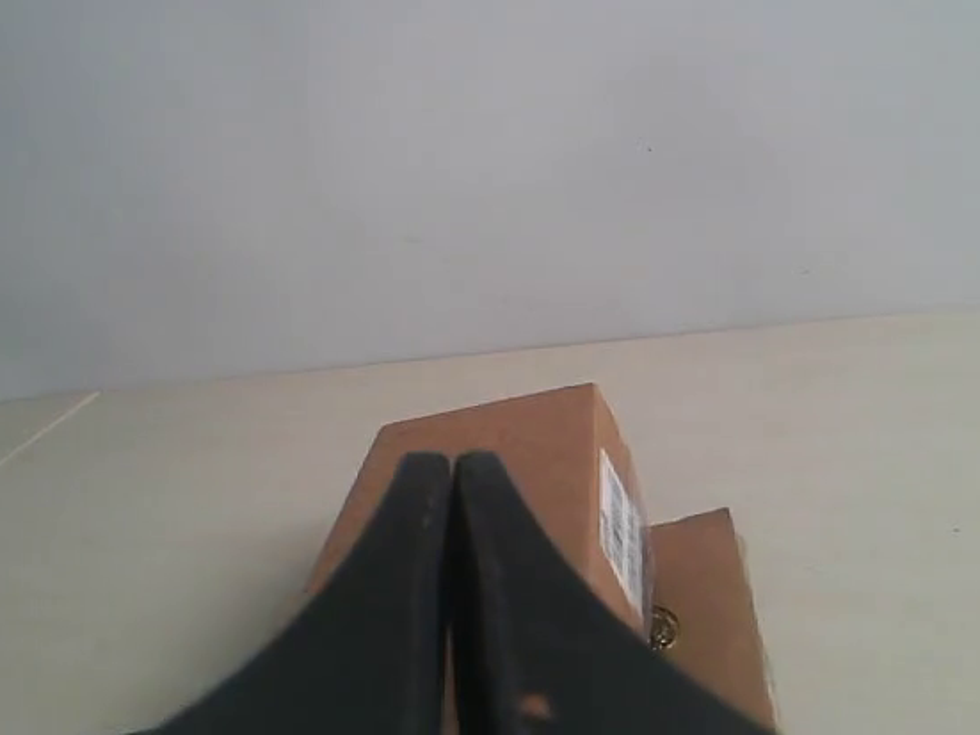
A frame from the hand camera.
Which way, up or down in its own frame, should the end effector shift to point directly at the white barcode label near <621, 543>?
down
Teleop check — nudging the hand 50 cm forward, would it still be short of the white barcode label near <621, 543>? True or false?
false
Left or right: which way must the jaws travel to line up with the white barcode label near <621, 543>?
right
